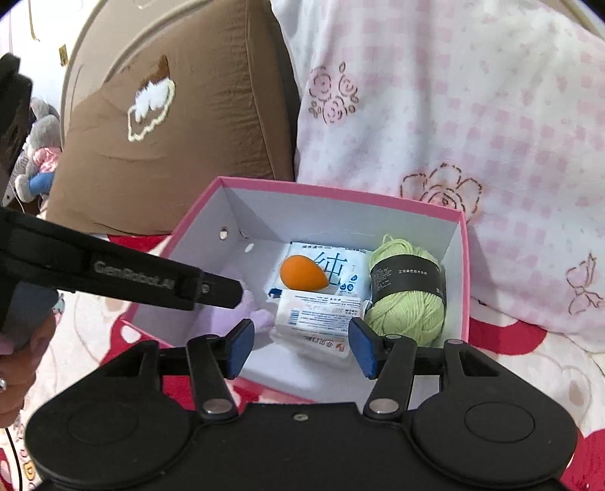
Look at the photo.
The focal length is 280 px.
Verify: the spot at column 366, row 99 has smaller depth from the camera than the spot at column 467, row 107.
no
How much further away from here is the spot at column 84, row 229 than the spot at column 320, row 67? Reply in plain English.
Taking the spot at column 320, row 67 as the reference, the spot at column 84, row 229 is farther away by 19.5 centimeters.
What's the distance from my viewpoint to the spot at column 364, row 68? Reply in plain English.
The estimated depth of the spot at column 364, row 68 from the camera is 23.1 centimeters.
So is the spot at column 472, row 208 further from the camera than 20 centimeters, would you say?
yes
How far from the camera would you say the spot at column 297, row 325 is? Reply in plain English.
Looking through the camera, the spot at column 297, row 325 is about 25.8 centimeters away.
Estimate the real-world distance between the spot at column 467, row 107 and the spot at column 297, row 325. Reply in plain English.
Going straight from the spot at column 467, row 107 to the spot at column 297, row 325 covers 27.2 centimeters.
